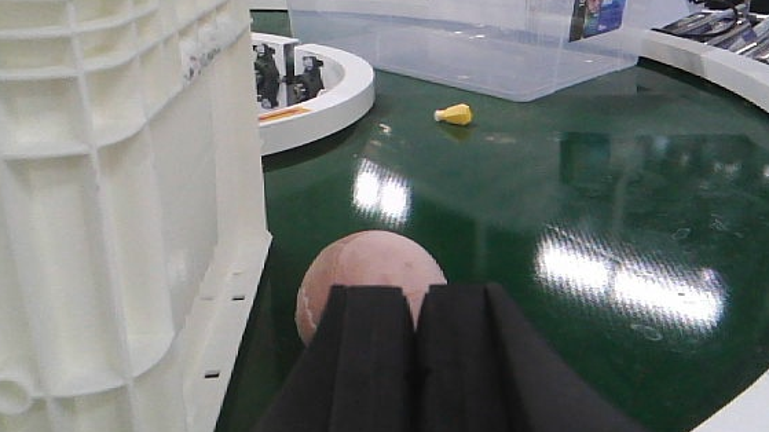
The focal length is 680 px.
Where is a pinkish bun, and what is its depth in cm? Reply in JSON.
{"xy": [366, 271], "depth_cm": 34.9}
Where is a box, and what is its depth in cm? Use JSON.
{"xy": [106, 204], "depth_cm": 22.6}
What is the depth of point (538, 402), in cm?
8.3
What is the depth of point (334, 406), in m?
0.084
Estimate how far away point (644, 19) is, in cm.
109.3
